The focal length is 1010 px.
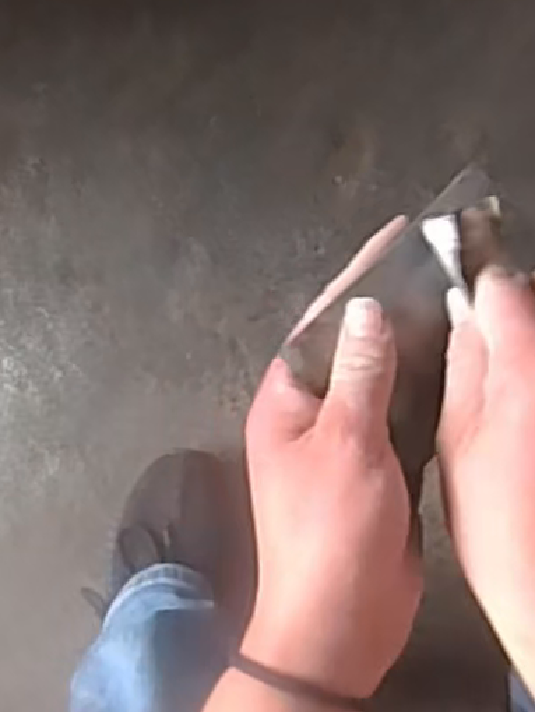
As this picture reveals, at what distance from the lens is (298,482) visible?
13.27 inches

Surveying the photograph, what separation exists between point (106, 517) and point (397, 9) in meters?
0.473

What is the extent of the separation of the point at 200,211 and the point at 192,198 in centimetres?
1.2

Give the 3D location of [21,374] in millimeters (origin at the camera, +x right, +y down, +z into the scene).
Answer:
(-201, 15, 831)

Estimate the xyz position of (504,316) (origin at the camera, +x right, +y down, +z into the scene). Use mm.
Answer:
(79, -13, 338)

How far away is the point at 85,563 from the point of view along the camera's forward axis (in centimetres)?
82.1

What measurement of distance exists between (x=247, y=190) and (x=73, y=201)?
5.66 inches

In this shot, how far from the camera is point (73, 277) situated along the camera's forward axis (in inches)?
32.75

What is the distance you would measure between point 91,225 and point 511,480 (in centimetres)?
56.9

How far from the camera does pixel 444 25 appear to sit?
2.671 feet

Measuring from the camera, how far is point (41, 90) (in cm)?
81.9

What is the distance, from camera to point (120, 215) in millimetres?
827

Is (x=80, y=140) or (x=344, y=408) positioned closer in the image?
(x=344, y=408)

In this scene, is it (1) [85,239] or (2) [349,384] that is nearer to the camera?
(2) [349,384]

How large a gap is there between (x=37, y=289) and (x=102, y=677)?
0.312 meters

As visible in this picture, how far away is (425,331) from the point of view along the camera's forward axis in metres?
0.381

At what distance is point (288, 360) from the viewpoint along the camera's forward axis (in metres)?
0.363

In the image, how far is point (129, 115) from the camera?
817 millimetres

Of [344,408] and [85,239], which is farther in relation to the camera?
[85,239]

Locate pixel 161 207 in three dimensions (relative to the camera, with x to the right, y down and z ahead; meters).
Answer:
(-0.086, -0.122, 0.823)

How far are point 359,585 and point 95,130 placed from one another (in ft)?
1.914
